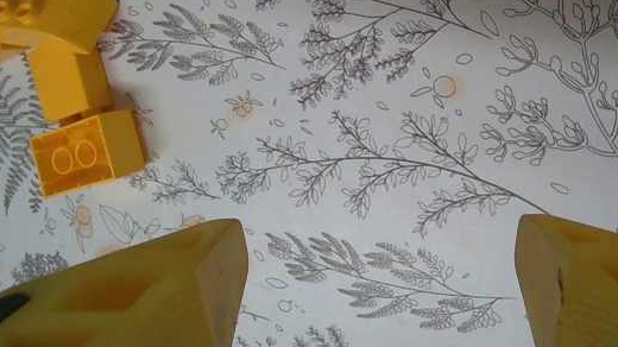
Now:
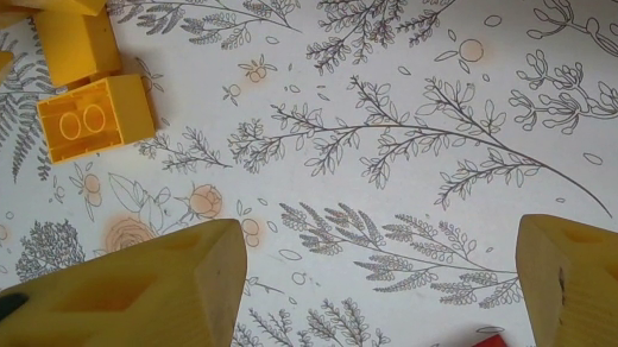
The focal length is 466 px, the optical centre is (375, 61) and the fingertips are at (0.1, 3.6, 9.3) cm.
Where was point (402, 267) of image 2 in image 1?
[383, 294]
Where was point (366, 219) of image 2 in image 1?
[349, 247]
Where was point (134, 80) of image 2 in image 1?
[125, 115]
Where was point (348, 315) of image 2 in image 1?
[333, 341]
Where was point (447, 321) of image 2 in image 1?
[428, 344]
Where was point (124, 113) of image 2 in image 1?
[114, 148]
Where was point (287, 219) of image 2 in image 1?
[272, 248]
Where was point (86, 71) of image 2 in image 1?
[78, 107]
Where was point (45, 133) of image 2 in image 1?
[37, 167]
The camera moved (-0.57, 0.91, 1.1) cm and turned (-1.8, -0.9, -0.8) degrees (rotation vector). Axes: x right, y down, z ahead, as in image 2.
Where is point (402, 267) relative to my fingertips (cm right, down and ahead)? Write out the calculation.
Match in image 1: (383, 294)
Lens distortion: small
With the camera's turn undone = (383, 294) rotated by (1.8, 0.9, 0.8) degrees = (387, 276)
Disparity in x = 387 - 402 = -15 px
Pixels from centre = 387 - 375 = 12 px
Depth = (focal length * move right - pixels from centre * move ahead) / disparity = (466 * (-0.57) - 12 * 1.1) / (-15) = (-265.62 - 13.2) / (-15) = -278.82 / (-15) = 18.6 cm
Right of the camera = (x - centre x) * depth / focal length = (402 - 375) * 18.6 / 466 = 1.1 cm
Down from the camera = (y - centre y) * depth / focal length = (267 - 61) * 18.6 / 466 = 8.2 cm
Offset = (right, down, depth) - fingertips = (1.1, 8.2, 18.6) - (0.1, 3.6, 9.3) = (1.0, 4.6, 9.3) cm
Between the fingers? no
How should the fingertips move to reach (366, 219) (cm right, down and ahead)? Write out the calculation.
Match in image 1: (349, 247)
Lens distortion: small
With the camera's turn undone = (349, 247) rotated by (1.8, 0.9, 0.8) degrees = (354, 230)
Disparity in x = 354 - 366 = -12 px
Pixels from centre = 354 - 375 = -21 px
Depth = (focal length * move right - pixels from centre * move ahead) / disparity = (466 * (-0.57) - (-21) * 1.1) / (-12) = (-265.62 - (-23.1)) / (-12) = -242.52 / (-12) = 20.2 cm
Right of the camera = (x - centre x) * depth / focal length = (366 - 375) * 20.2 / 466 = -0.4 cm
Down from the camera = (y - centre y) * depth / focal length = (219 - 61) * 20.2 / 466 = 6.8 cm
Offset = (right, down, depth) - fingertips = (-0.4, 6.8, 20.2) - (0.1, 3.6, 9.3) = (-0.5, 3.2, 10.9) cm
Between the fingers? no
